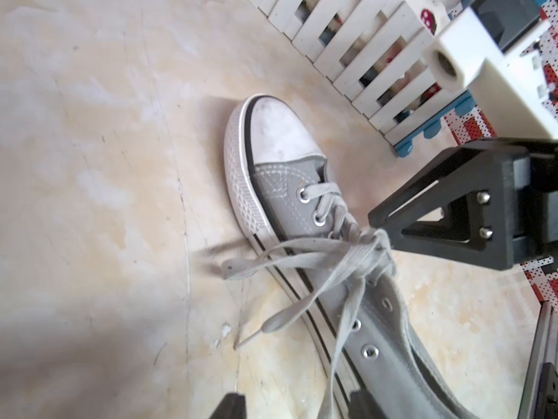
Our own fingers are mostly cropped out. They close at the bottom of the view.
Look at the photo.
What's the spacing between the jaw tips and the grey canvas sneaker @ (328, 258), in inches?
~3.0 in
